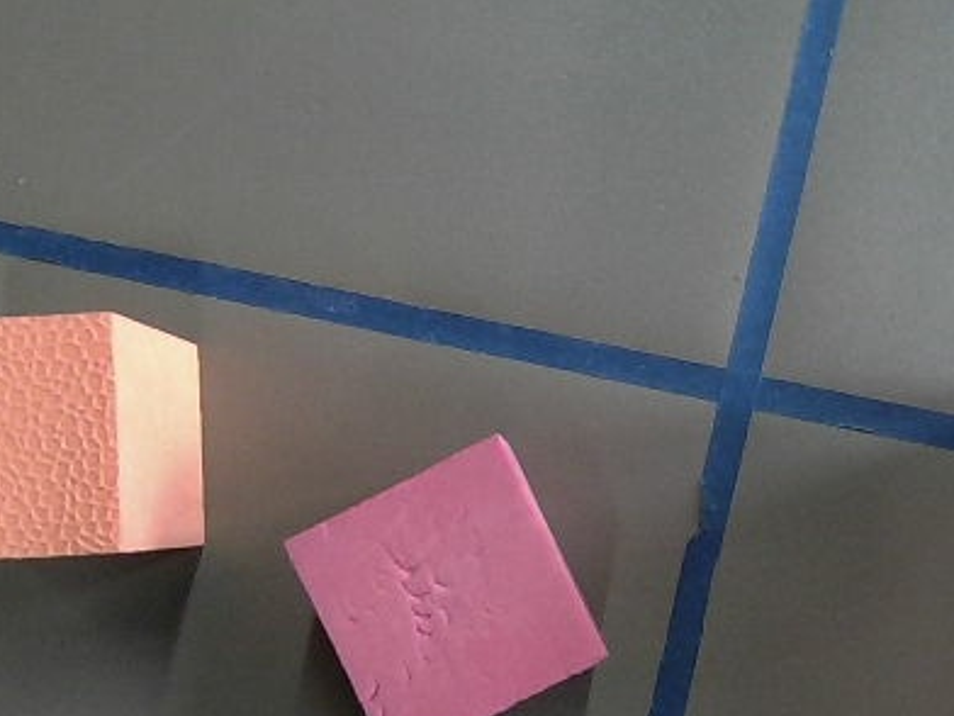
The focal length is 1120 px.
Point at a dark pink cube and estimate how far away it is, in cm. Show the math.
Location: (446, 600)
Endpoints: (392, 488), (501, 711)
Size in pixels = √((501 - 392)² + (711 - 488)²) = 248 px
True size ≈ 6.0 cm
Depth = focal length · true size / size in pixels = 1120 · 6.0 / 248 = 27.1 cm
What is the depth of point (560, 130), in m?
0.328
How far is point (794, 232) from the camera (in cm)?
32.2
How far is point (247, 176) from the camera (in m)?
0.335
